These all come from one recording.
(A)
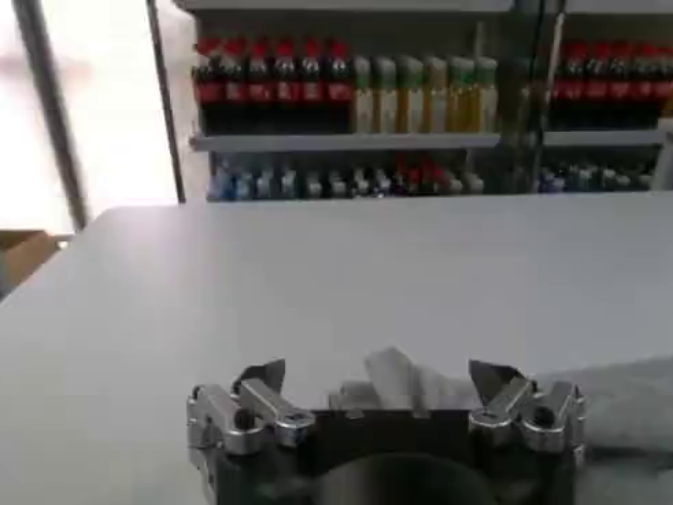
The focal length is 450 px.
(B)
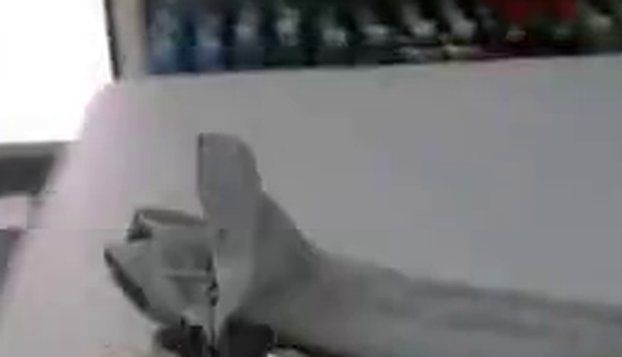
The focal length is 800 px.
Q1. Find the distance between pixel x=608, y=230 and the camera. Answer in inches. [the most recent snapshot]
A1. It's about 16.0 inches away.

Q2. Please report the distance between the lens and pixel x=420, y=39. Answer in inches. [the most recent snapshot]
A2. Maybe 54.3 inches.

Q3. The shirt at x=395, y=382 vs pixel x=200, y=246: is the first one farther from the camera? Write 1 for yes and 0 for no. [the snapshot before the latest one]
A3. 0

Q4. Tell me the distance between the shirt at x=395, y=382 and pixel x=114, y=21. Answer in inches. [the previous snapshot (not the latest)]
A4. Roughly 75.9 inches in a straight line.

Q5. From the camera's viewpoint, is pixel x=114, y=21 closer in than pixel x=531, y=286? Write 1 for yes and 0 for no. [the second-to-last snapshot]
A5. 0

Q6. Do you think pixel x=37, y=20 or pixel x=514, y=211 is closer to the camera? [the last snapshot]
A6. pixel x=514, y=211

